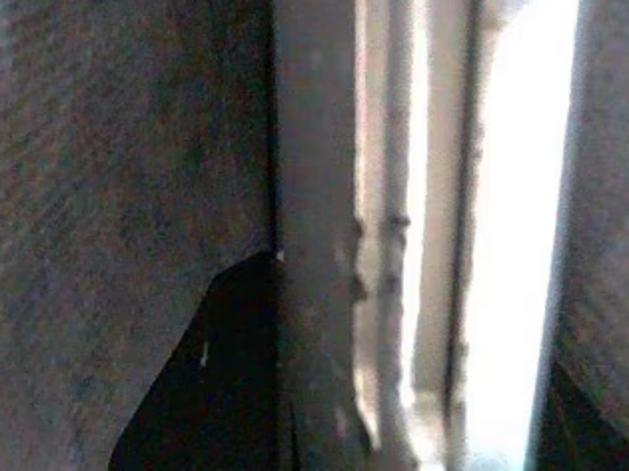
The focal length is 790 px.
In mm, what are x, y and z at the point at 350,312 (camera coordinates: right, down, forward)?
(2, 5, 57)

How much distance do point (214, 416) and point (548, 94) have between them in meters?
0.037

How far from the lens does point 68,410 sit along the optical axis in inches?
3.90

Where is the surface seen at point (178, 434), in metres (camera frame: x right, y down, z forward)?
(-0.011, 0.016, 0.066)

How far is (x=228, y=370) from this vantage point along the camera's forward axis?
0.232 ft

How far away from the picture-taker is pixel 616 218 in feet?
0.264

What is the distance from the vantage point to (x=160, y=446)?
0.065m

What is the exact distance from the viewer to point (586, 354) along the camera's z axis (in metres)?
0.082

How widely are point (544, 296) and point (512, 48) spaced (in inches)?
0.67

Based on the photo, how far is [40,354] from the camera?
0.306 ft

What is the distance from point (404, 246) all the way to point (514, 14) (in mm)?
17

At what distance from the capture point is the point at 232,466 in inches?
2.51

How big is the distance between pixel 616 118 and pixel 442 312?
1.39 inches

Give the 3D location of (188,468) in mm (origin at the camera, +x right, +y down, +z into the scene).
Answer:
(-10, 19, 64)

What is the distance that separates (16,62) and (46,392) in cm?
4.0

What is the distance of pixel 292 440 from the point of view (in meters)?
0.066

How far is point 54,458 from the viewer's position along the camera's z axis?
0.322ft
